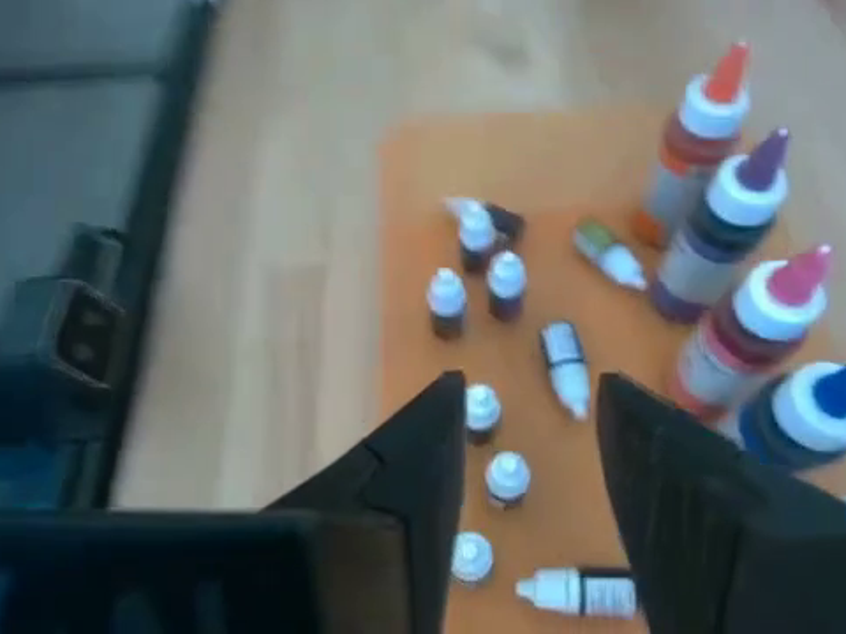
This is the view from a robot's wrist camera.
Scanning this photo from bottom to top, which of the small white-capped bottle at column 506, row 472 or the small dark food coloring bottle at column 445, row 291 do you reach last?
(a) the small white-capped bottle (b) the small dark food coloring bottle
b
Which is safer from a crop that removes the top part of the photo, the small dark food coloring bottle at column 445, row 291 or the small white-capped bottle at column 506, row 472?
(a) the small dark food coloring bottle (b) the small white-capped bottle
b
